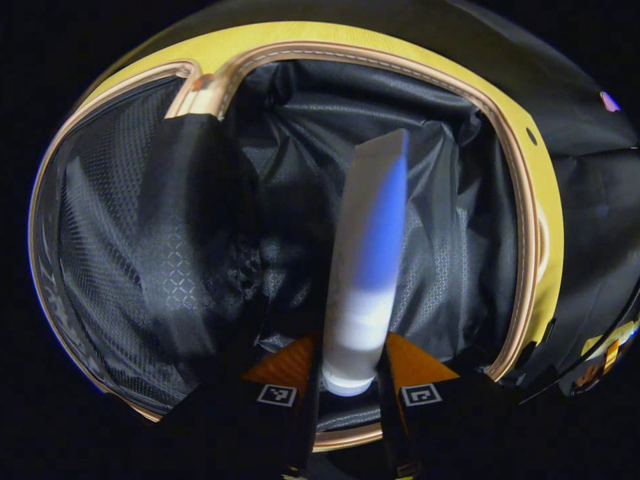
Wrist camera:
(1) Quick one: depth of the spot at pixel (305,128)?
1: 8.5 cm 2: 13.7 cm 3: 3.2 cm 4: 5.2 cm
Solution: 2
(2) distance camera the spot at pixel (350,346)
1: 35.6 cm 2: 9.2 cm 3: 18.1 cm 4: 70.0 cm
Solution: 2
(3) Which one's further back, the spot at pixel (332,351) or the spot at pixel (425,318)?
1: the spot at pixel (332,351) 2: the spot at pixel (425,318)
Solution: 2
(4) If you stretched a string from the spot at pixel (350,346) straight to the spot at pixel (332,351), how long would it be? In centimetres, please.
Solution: 1.3 cm
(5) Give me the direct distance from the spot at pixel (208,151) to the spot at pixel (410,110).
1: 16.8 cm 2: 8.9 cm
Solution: 1
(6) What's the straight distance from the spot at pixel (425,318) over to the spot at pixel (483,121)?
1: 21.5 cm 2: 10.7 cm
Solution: 1
